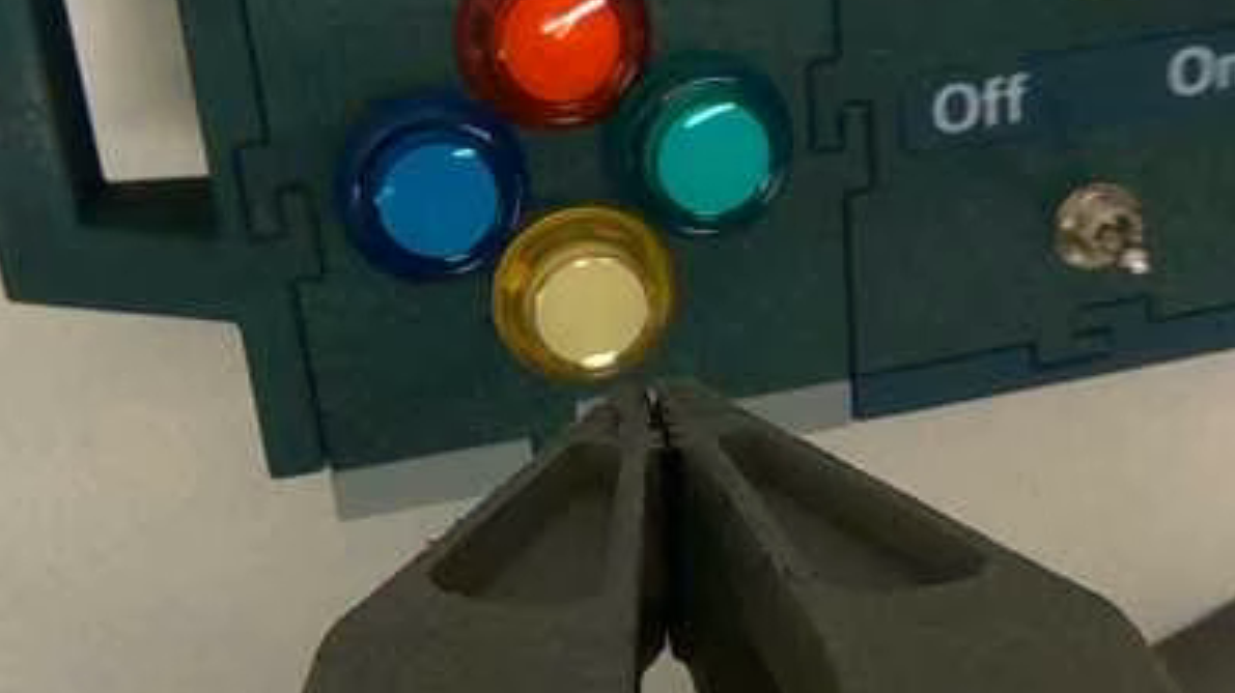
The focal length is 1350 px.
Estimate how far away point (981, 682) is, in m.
0.08
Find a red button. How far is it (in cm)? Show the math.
Position in the image: (552, 32)
Opposite edges: (455, 32), (648, 32)
Span in pixels = 648 - 455 = 193 px
Actual span ≈ 3.2 cm
Distance from the camera = focal length × actual span / span in pixels = 1350 × 3.2 / 193 = 22.4 cm
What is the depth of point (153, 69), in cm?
29.7
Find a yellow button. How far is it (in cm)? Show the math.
Position in the image: (583, 296)
Opposite edges: (493, 295), (673, 295)
Span in pixels = 673 - 493 = 180 px
Actual span ≈ 3.2 cm
Distance from the camera = focal length × actual span / span in pixels = 1350 × 3.2 / 180 = 24.0 cm
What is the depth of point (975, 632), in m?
0.08
